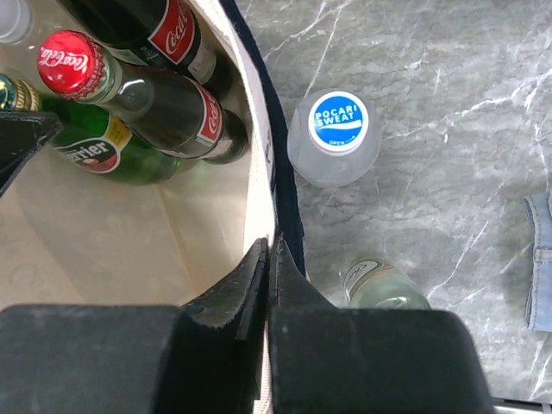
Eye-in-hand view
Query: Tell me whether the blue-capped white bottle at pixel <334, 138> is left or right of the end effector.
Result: Right
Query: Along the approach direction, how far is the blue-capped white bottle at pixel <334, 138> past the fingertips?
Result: Approximately 51 millimeters
